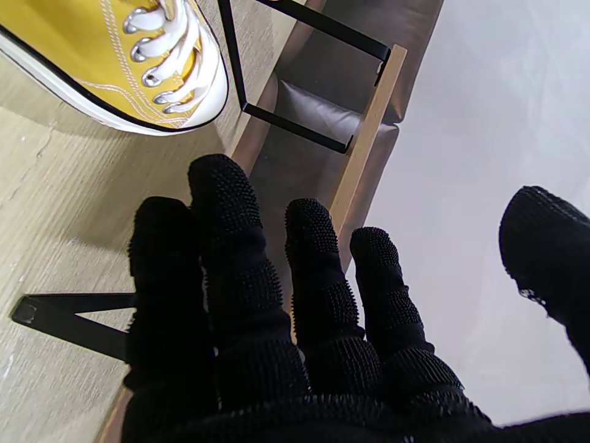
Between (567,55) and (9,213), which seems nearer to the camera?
(9,213)

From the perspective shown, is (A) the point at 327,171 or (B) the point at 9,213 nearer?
(B) the point at 9,213

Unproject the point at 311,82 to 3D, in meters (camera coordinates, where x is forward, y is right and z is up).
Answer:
(0.523, 0.028, 0.218)

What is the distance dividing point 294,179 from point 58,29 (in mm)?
406

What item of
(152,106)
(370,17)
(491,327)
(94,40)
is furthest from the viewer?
(370,17)

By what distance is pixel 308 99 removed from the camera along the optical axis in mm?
516

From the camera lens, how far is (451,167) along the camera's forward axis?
49.5 centimetres

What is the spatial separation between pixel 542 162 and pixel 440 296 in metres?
0.270

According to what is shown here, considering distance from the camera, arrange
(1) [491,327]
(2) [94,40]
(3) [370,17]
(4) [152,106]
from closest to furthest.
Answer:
(2) [94,40], (4) [152,106], (1) [491,327], (3) [370,17]

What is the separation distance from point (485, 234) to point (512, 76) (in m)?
0.271

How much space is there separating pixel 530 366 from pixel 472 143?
0.340 meters

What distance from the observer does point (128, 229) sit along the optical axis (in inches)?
12.29

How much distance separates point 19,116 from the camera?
6.59 inches

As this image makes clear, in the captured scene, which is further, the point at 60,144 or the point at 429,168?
the point at 429,168

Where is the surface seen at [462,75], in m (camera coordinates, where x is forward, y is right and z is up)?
(0.518, 0.272, 0.238)

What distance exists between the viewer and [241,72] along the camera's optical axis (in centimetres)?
39.9

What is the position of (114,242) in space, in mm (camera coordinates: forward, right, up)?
(298, -149, -18)

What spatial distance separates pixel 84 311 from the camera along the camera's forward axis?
11.43 inches

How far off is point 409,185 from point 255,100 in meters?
0.260

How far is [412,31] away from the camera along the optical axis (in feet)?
1.740

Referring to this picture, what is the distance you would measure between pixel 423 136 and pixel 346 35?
28.3 cm

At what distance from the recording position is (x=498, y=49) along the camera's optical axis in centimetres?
52.4

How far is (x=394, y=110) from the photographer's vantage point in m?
0.512
